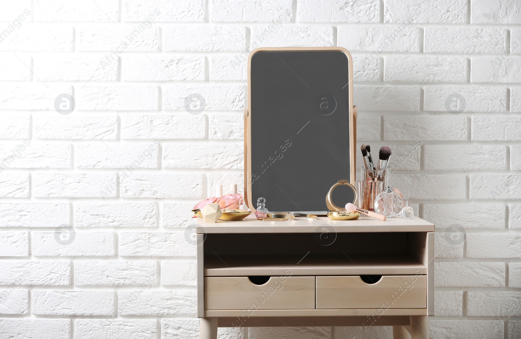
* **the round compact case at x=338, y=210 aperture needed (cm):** 8
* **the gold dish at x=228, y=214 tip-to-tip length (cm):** 15
